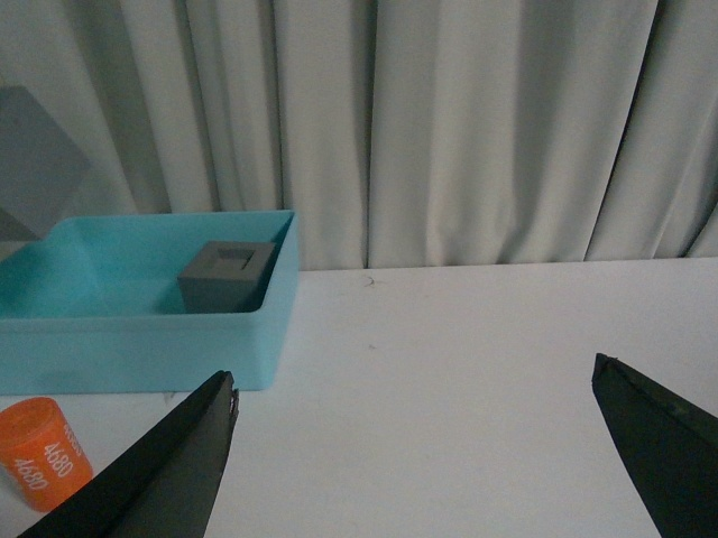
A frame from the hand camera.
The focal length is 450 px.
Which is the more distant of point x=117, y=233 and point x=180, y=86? Point x=117, y=233
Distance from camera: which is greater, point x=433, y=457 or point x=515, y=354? Point x=515, y=354
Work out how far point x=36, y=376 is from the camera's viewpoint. 44 cm
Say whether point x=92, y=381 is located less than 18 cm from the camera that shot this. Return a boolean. False
